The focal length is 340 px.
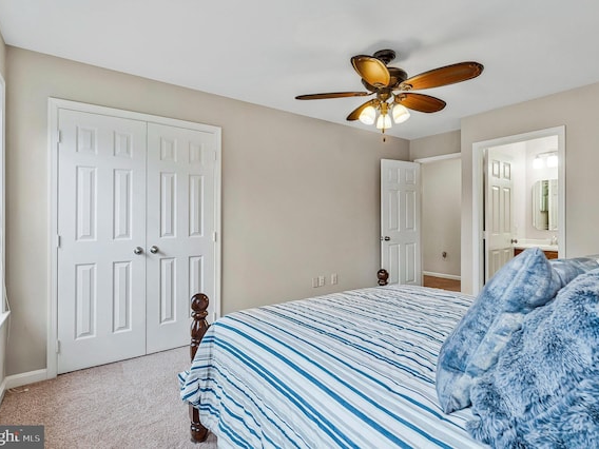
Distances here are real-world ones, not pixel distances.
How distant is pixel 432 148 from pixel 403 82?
2864 millimetres

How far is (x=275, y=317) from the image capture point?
1.74m

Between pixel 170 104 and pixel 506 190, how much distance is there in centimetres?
412

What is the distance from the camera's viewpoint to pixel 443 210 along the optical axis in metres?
6.64

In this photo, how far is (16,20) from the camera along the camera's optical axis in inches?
86.3

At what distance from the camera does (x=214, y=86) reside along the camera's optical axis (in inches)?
125

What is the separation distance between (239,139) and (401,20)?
1950 mm

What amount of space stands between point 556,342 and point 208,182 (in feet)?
9.97

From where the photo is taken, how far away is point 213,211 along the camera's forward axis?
3.35 metres

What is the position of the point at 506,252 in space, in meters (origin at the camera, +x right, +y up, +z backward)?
(2.68, -0.36, -4.30)

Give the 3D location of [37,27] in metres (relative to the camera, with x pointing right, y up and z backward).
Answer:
(-1.72, 1.29, -2.27)

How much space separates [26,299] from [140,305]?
77cm

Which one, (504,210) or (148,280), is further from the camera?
(504,210)

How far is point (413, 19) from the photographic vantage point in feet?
6.84

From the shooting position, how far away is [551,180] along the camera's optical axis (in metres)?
4.70

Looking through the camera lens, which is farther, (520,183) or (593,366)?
(520,183)

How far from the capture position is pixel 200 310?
1.79 metres

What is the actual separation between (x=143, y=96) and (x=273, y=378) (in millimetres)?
2747

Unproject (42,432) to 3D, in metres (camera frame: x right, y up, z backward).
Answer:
(-1.32, -1.07, -1.78)

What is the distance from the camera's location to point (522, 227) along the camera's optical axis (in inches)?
197

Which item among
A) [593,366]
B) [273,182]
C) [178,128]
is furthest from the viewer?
[273,182]

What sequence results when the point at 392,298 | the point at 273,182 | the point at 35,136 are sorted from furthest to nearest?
1. the point at 273,182
2. the point at 35,136
3. the point at 392,298

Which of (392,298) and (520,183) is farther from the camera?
(520,183)
